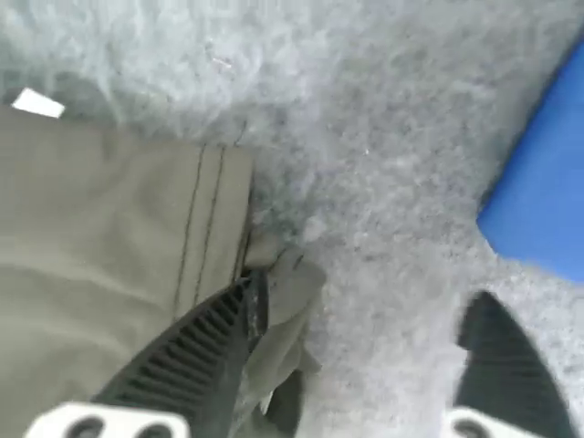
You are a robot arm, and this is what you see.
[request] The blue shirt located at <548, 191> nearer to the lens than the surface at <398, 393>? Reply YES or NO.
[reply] YES
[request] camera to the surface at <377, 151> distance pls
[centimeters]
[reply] 15.8 cm
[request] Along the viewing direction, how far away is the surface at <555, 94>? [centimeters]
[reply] 14.1 cm
